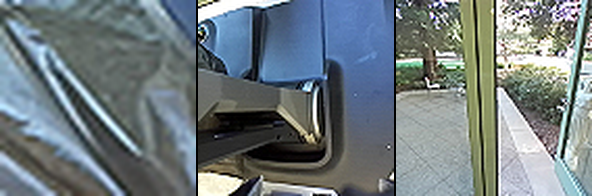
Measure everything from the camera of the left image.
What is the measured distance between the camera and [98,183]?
0.130 meters

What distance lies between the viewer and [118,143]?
13.7cm

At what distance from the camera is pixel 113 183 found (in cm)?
13.0

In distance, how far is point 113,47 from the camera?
6.40 inches

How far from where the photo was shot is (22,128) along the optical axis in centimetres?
13.9
